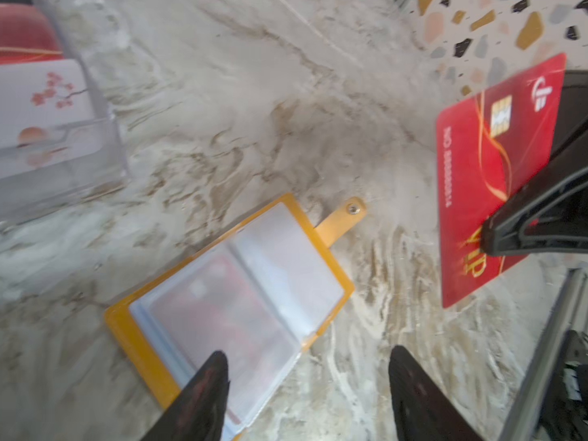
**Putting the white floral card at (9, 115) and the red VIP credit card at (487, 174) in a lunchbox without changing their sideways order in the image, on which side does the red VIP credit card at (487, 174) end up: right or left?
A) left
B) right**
B

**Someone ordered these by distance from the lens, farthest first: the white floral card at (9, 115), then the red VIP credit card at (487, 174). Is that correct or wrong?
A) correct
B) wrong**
A

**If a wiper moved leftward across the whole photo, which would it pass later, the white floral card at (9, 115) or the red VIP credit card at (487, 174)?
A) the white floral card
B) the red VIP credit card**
A

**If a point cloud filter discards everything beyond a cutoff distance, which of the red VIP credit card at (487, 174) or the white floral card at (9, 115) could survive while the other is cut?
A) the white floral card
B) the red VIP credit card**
B

